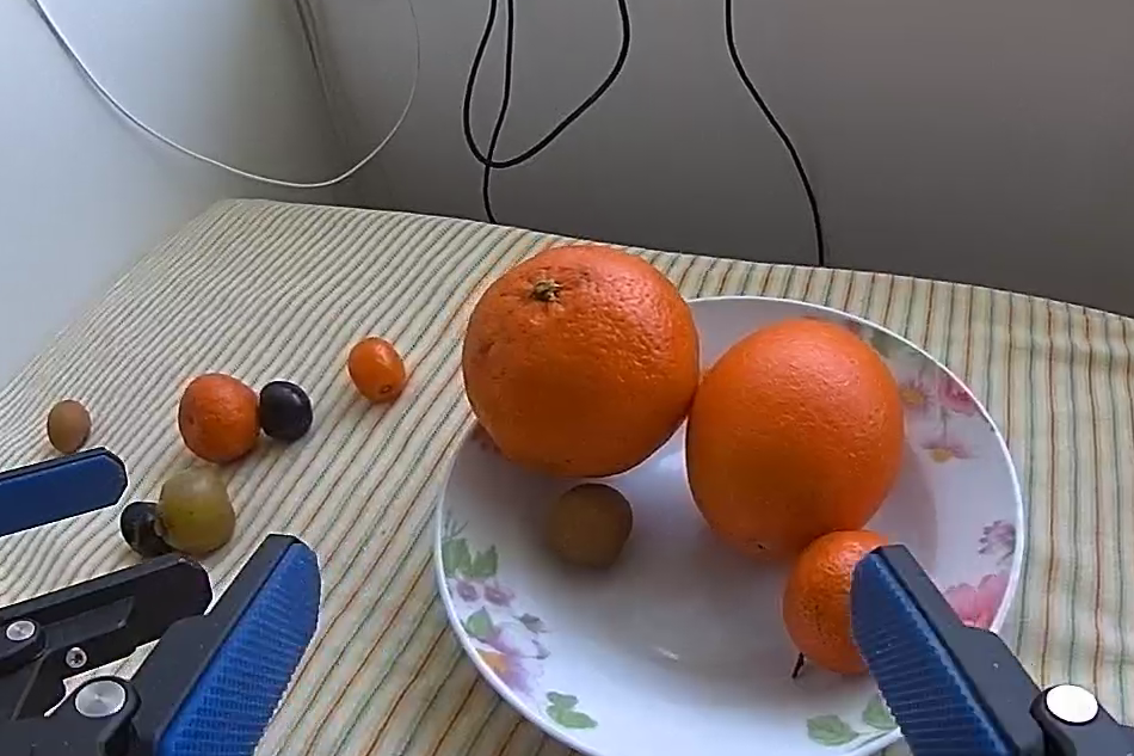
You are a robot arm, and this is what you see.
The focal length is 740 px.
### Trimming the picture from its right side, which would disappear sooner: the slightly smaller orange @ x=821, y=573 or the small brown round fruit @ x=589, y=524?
the slightly smaller orange

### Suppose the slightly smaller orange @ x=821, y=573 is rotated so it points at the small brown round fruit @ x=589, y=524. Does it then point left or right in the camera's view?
left

